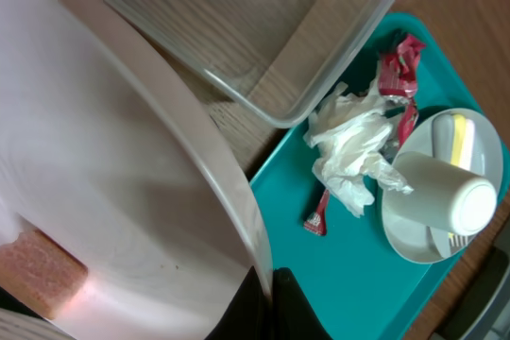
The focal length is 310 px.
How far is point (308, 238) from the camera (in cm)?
32.6
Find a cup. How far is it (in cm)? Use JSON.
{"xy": [450, 202], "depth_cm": 26.9}
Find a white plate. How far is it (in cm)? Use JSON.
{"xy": [408, 234], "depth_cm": 37.1}
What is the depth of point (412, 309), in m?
0.401
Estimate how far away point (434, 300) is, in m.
0.433
